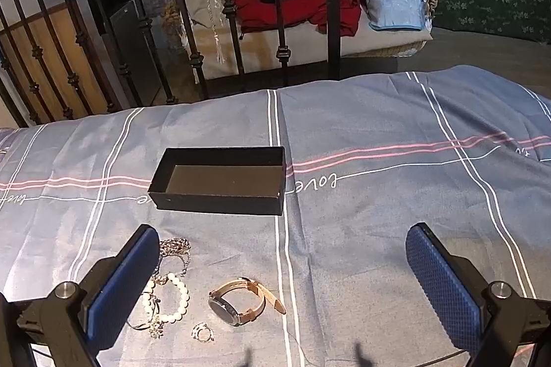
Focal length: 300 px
Q: Work out how long the empty black box is. (in centimetres) Return JSON.
A: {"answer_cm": 20.8}
Q: Which lies at a shorter distance from the camera: the empty black box or the gold watch? Return JSON.
A: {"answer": "gold watch"}
